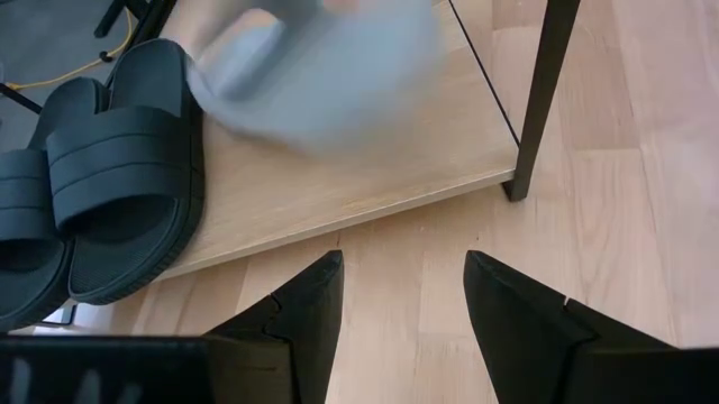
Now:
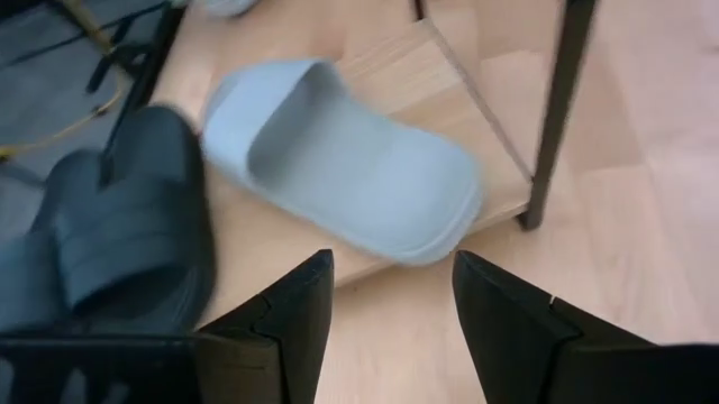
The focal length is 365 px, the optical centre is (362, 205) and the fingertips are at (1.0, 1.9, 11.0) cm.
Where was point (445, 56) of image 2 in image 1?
[456, 19]
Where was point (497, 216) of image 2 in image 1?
[482, 180]
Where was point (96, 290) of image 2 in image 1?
[82, 211]
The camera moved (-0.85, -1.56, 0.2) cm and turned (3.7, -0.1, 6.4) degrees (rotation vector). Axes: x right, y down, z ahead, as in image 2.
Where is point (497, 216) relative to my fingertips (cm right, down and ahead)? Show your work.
Match in image 1: (482, 180)
Lens distortion: small
With the camera's turn undone = (482, 180) rotated by (-3.7, 0.1, -6.4) degrees = (480, 190)
Shift in y = 190 - 216 = -26 px
Pixels from centre = 190 - 205 = -15 px
Depth = (focal length × move down - pixels from centre × move ahead) / shift = (365 × (-1.56) - (-15) × 0.2) / (-26) = (-569.4 - (-3)) / (-26) = -566.4 / (-26) = 21.8 cm
Right of the camera = (x - centre x) × depth / focal length = (497 - 362) × 21.8 / 365 = 8.1 cm
Down from the camera = (y - centre y) × depth / focal length = (216 - 205) × 21.8 / 365 = 0.7 cm
From the fingertips = (right, down, depth) - fingertips = (8.1, 0.7, 21.8) - (1.0, 1.9, 11.0) = (7.1, -1.2, 10.8) cm
Would the fingertips close on that exact spot? no
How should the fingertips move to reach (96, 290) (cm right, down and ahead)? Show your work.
Match in image 1: (82, 211)
Lens distortion: small
With the camera's turn undone = (82, 211) rotated by (-3.7, 0.1, -6.4) degrees = (85, 266)
Shift in y = 266 - 290 = -24 px
Pixels from centre = 266 - 205 = 61 px
Depth = (focal length × move down - pixels from centre × move ahead) / shift = (365 × (-1.56) - 61 × 0.2) / (-24) = (-569.4 - 12.2) / (-24) = -581.6 / (-24) = 24.2 cm
Right of the camera ≈ -17.9 cm
Down from the camera ≈ 5.7 cm
From the fingertips = (right, down, depth) - fingertips = (-17.9, 5.7, 24.2) - (1.0, 1.9, 11.0) = (-18.9, 3.8, 13.2) cm
Would the fingertips close on that exact spot? no
